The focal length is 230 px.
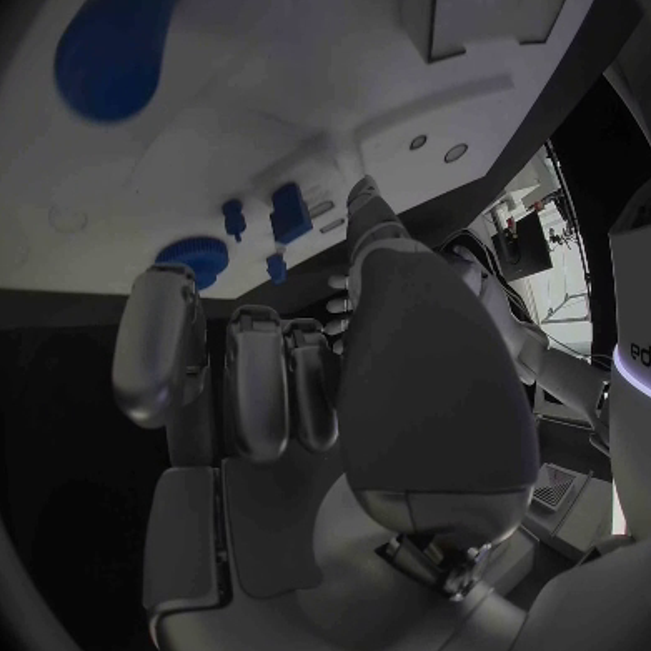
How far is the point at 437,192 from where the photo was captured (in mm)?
219

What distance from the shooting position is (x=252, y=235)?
0.595ft

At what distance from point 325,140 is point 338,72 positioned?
0.038 metres

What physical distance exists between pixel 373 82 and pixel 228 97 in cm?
6.7

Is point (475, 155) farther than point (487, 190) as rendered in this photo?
No

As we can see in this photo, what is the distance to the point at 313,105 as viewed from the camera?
8.5cm

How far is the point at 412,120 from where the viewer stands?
10.2cm

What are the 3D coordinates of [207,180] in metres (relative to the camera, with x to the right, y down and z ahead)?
(-0.066, -0.062, 0.103)

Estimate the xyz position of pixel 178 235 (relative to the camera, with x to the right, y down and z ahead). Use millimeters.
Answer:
(-105, -49, 134)

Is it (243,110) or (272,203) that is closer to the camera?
(243,110)

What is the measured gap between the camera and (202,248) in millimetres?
150

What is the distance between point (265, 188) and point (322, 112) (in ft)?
0.164

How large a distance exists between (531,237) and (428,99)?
166.3 cm

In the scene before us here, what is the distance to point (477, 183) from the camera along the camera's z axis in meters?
0.240

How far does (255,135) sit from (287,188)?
0.037 metres

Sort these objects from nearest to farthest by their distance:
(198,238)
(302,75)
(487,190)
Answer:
(302,75)
(198,238)
(487,190)

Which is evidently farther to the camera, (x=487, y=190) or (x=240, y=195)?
(x=487, y=190)

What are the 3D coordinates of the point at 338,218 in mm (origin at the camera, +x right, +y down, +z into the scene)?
(12, -78, 194)

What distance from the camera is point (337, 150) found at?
117 mm

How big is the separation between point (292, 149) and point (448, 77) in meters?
0.096

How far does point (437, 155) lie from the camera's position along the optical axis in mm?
142

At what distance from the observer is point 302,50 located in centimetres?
5.8

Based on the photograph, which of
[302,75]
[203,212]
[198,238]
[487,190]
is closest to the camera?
[302,75]
